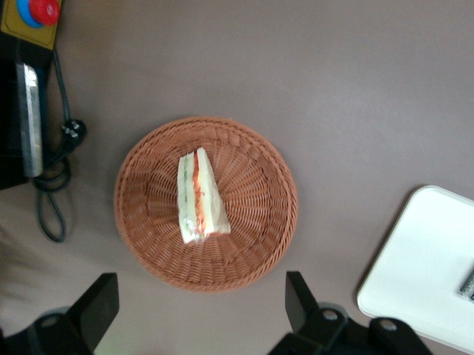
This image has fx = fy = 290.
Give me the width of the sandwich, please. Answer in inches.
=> roughly 2.4 inches
